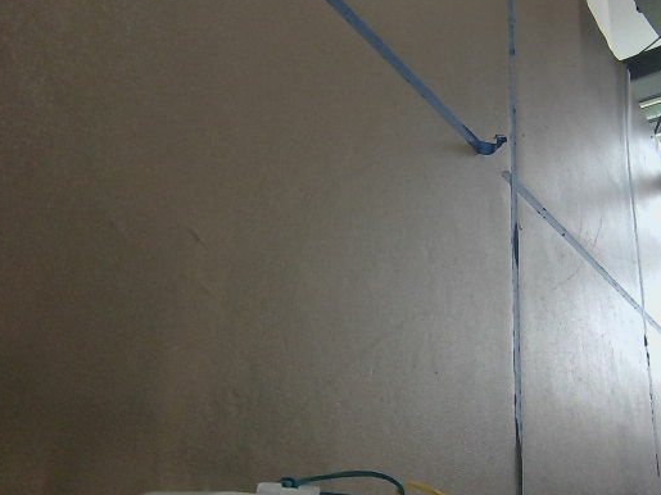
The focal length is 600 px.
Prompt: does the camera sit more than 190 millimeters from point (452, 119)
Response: yes

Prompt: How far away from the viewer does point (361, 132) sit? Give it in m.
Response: 0.336

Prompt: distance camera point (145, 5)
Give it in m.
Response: 0.238

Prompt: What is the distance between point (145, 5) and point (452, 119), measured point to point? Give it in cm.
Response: 24.7

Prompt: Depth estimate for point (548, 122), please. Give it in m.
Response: 0.601

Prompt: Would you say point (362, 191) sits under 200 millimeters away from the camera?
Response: no

